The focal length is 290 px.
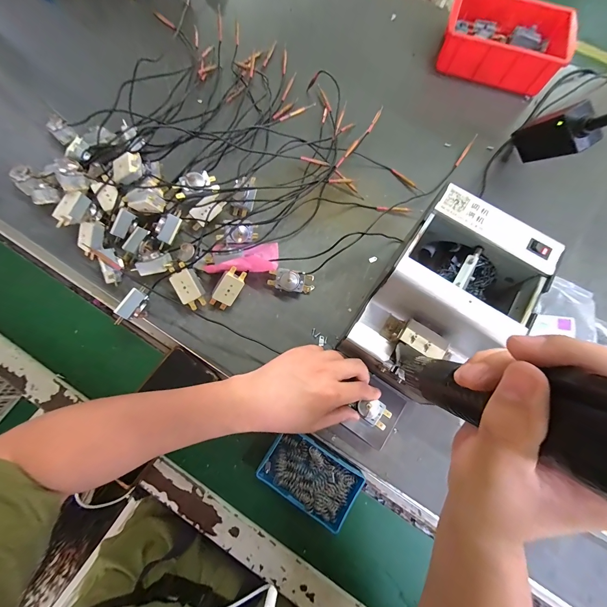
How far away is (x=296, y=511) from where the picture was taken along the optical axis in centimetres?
35.8

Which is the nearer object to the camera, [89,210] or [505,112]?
[89,210]

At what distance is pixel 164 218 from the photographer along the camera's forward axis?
1.256 feet

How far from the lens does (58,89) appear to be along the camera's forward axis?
62.7cm

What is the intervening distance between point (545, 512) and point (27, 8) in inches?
41.30

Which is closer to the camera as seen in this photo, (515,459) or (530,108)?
(515,459)

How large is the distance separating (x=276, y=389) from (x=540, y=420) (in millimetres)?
208

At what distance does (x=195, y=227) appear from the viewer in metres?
0.409

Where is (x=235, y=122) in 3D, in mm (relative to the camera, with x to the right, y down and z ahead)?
(-108, -287, 455)

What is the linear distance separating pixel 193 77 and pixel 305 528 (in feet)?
2.261

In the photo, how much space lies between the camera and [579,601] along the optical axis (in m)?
0.310

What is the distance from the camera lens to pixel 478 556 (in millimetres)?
163

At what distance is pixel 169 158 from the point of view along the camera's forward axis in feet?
1.403

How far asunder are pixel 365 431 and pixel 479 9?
743 mm

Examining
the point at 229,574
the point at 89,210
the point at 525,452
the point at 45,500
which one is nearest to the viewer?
the point at 525,452

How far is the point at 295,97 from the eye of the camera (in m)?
0.501

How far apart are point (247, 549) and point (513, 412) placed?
0.367 meters

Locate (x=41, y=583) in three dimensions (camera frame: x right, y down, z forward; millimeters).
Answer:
(-697, 746, 764)

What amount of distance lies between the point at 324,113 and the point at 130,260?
0.383 metres

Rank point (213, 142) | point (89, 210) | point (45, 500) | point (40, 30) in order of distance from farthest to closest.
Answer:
point (40, 30), point (213, 142), point (89, 210), point (45, 500)

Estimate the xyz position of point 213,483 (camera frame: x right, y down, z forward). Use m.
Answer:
(-0.112, 0.226, 0.360)

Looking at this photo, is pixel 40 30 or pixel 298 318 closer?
pixel 298 318

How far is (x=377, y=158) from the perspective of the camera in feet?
1.551
